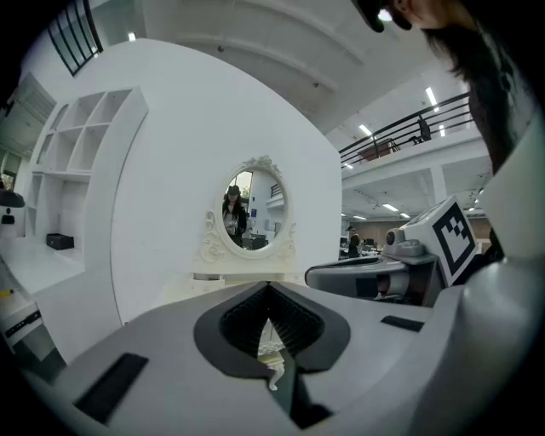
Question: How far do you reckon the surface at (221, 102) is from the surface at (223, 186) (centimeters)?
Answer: Roughly 77.9 centimeters in a straight line.

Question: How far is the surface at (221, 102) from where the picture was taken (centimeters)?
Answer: Estimated at 81.0 centimeters.

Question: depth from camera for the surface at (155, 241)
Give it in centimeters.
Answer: Maybe 63.4 centimeters.

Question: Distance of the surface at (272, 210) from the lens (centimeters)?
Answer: About 94.0 centimeters from the camera.

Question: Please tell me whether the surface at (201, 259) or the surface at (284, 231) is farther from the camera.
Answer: Looks like the surface at (284, 231).

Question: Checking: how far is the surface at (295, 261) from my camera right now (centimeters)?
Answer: Looks like 94.8 centimeters.

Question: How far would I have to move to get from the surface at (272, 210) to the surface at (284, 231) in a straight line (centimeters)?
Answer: roughly 17.3 centimeters

